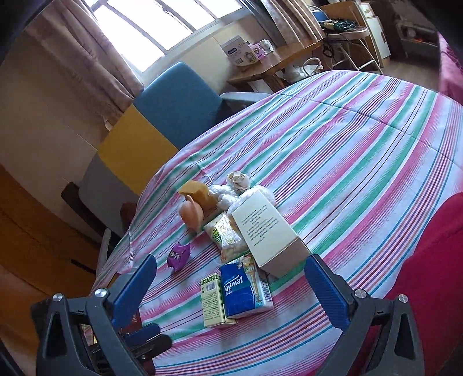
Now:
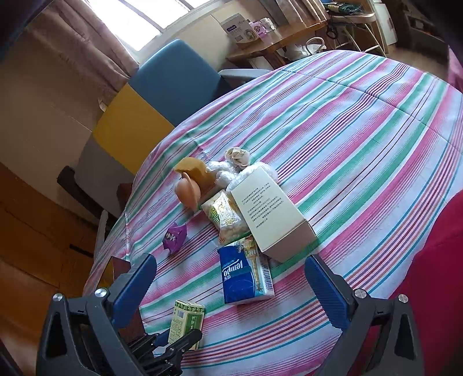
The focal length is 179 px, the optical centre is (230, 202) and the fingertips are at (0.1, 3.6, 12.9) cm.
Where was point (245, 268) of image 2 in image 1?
[245, 283]
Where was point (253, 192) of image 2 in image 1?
[252, 214]
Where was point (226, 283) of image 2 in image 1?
[228, 297]
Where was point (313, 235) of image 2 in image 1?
[307, 251]
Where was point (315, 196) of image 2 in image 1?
[309, 216]
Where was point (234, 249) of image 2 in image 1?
[235, 266]
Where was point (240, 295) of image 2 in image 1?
[241, 307]
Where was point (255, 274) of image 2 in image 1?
[254, 287]
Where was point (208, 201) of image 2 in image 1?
[211, 222]
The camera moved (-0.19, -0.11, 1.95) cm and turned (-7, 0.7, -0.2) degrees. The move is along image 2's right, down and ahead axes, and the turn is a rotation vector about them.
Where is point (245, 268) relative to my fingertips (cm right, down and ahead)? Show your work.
Same point in image 1: (245, 283)
Lens distortion: too large to triangulate
Estimated depth ~ 18.3 cm
Right of the camera ~ 1.6 cm
Down from the camera ~ 7.2 cm
Offset = (right, down, depth) - fingertips = (1.6, 7.2, 18.3) - (0.1, 3.6, 12.9) = (1.5, 3.6, 5.4) cm
Between the fingers? no
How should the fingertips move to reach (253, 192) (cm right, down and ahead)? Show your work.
Same point in image 1: (252, 214)
Lens distortion: small
Without the rotation = (252, 214) rotated by (7, -0.7, 0.2) degrees = (250, 192)
Parallax in x = 250 - 253 = -3 px, too small to triangulate
Estimated depth ~ 19.6 cm
Right of the camera = (x - centre x) * depth / focal length = (253 - 230) * 19.6 / 179 = 2.5 cm
Down from the camera = (y - centre y) * depth / focal length = (192 - 202) * 19.6 / 179 = -1.1 cm
Offset = (right, down, depth) - fingertips = (2.5, -1.1, 19.6) - (0.1, 3.6, 12.9) = (2.4, -4.7, 6.7) cm
Between the fingers? no
